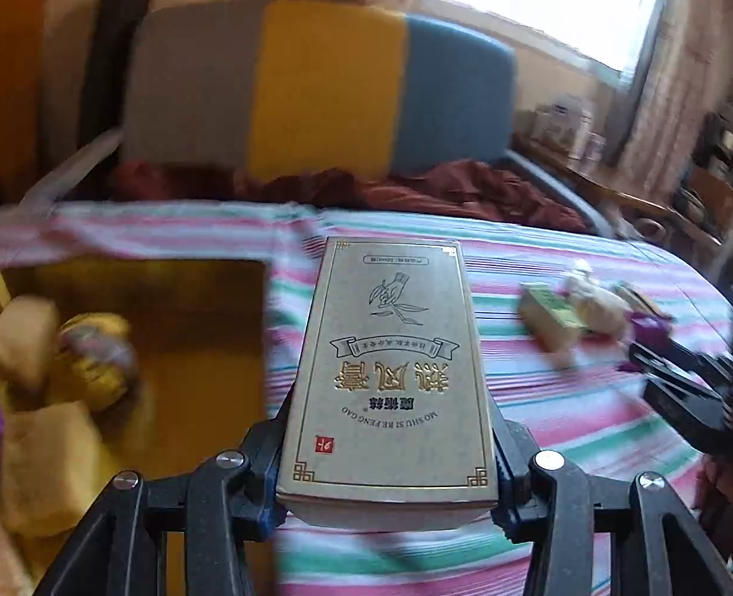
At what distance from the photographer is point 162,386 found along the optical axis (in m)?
0.209

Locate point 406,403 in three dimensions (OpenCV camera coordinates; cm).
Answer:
(1.0, 2.7, 9.0)

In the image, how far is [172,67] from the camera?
2.296 ft

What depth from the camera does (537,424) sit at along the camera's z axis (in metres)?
0.230

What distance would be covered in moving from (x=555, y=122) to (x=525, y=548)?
1415 mm

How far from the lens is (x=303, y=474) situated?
7.8 cm

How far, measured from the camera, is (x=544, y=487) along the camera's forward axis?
0.222 ft

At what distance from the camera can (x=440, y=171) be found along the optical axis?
0.649 metres

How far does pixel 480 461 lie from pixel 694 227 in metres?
1.941

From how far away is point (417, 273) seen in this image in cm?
11.9

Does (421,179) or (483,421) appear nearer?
(483,421)

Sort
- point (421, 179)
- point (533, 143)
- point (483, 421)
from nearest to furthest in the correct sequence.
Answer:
point (483, 421), point (421, 179), point (533, 143)

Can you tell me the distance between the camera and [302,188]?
1.542 feet

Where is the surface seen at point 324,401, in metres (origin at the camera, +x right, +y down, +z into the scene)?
(-0.011, 0.026, 0.091)

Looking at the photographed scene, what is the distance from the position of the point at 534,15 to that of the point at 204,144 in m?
1.337

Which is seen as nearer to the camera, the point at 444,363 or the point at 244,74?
the point at 444,363

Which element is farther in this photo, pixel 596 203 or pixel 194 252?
pixel 596 203

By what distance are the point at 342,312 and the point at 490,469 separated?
0.061 metres

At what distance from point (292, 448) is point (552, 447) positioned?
20.8cm

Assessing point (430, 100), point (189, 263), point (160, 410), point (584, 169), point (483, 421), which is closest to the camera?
point (483, 421)

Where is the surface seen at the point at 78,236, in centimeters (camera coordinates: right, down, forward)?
(-32.8, -6.7, 31.5)

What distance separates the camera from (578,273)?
0.382 m

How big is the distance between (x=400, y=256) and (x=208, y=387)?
0.165 metres
